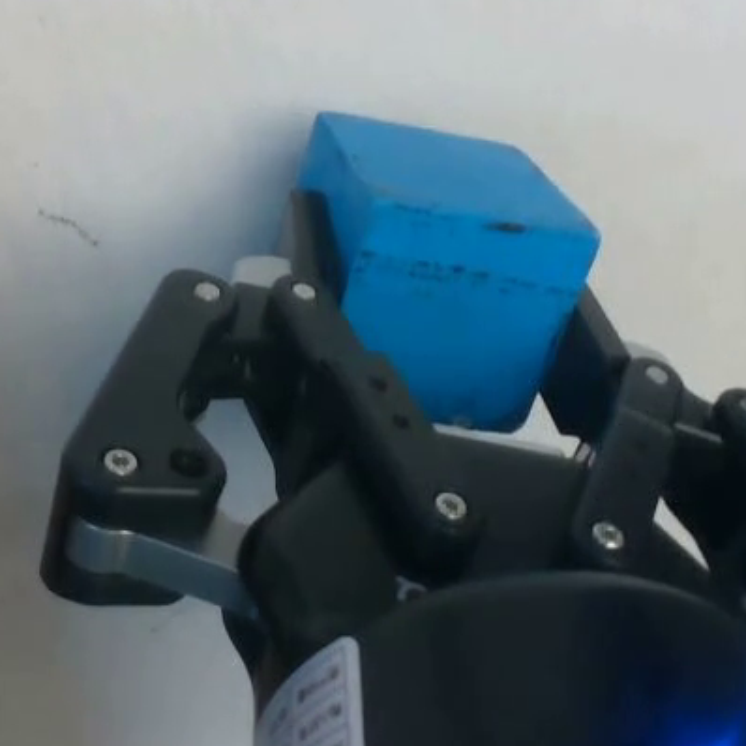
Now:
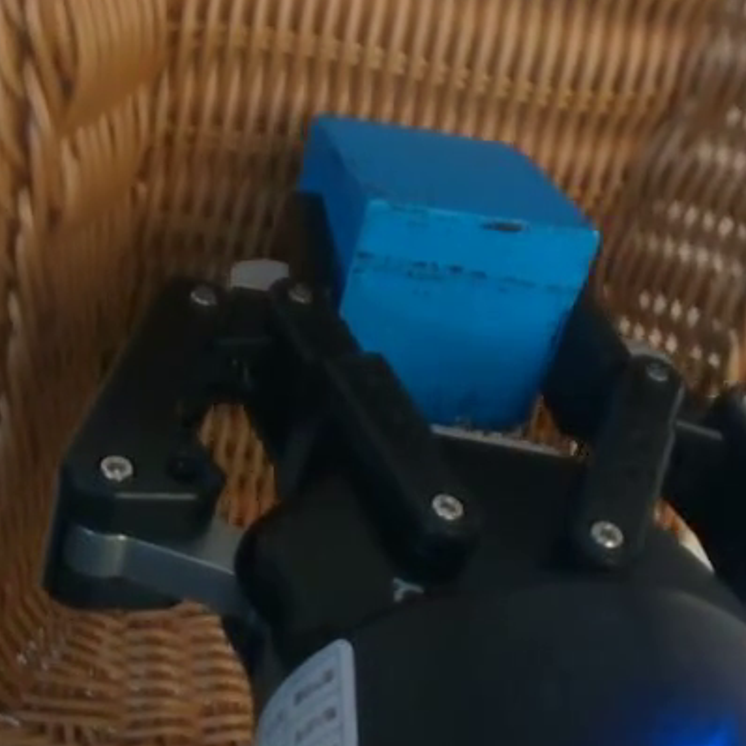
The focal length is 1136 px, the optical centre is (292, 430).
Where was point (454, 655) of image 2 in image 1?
on the gripper
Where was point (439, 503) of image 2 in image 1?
moved
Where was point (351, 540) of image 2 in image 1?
moved
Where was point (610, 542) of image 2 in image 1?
moved
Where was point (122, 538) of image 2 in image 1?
moved
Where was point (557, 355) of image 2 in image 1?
moved
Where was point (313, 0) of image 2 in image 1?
out of view
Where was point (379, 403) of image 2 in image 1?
moved
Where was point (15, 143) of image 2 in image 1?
out of view
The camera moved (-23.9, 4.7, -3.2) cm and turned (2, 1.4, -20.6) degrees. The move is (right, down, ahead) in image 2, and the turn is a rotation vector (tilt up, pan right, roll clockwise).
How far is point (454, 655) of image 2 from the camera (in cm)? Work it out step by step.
Match in image 1: it moves with the camera, so can't triangulate
Depth by eye ~ 11.6 cm
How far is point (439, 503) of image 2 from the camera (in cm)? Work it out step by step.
Match in image 1: it moved, so can't triangulate
Depth by eye ~ 14.0 cm
